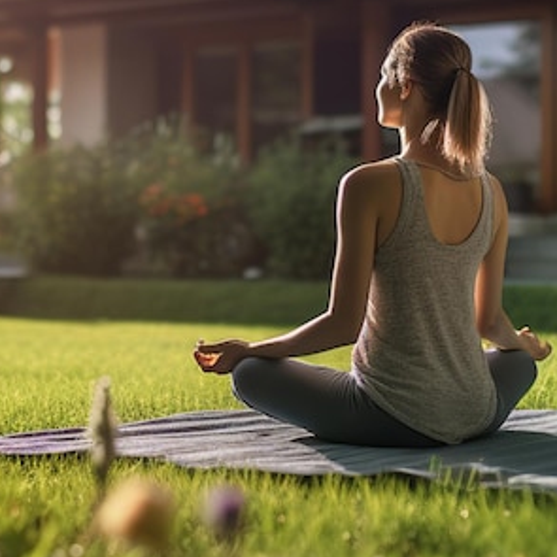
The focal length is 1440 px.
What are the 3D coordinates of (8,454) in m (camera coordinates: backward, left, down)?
(-4.23, 0.79, 0.51)

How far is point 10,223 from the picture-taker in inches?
595

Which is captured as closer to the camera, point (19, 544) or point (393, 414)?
point (19, 544)

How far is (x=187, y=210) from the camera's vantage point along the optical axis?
12899mm

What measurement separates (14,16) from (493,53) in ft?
17.4

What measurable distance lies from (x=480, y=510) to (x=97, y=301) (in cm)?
912

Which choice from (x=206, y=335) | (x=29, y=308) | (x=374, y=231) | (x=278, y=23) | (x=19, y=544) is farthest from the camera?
(x=278, y=23)

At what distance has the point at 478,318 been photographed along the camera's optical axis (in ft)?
16.3

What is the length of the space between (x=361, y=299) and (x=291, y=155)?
8685 mm

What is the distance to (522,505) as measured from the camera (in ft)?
11.4

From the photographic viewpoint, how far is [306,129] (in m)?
14.7

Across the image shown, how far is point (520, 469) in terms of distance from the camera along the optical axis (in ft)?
13.1

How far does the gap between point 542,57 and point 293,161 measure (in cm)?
306

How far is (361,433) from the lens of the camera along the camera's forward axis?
4.53 meters

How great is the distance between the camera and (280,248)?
12.5 meters

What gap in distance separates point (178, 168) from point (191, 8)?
342cm

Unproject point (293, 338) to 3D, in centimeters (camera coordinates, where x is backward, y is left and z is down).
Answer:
(-433, -4, 18)

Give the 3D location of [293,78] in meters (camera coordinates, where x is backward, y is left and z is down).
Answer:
(-16.25, -0.17, -2.26)

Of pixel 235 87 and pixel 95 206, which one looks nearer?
pixel 95 206

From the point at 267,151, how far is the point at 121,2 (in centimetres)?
288

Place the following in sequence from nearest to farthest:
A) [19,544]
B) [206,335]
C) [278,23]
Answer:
[19,544] → [206,335] → [278,23]

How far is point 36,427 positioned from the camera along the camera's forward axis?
5.19 meters

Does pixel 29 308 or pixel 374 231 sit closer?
pixel 374 231
